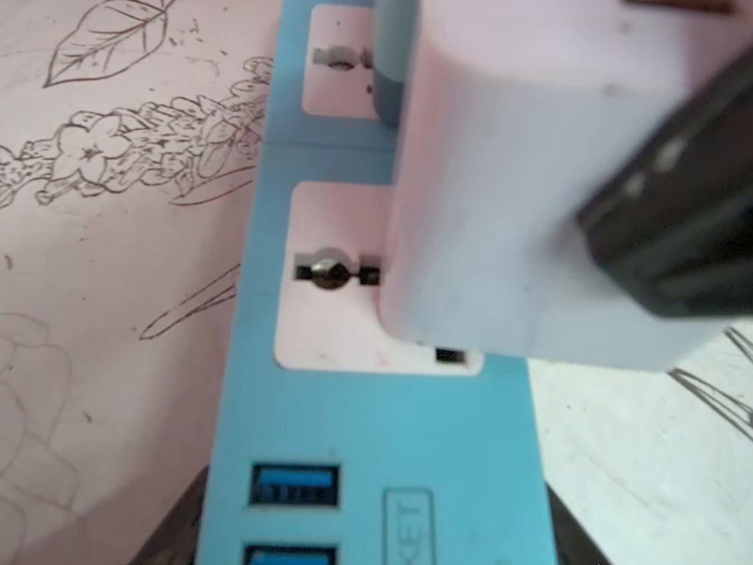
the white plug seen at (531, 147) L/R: Right.
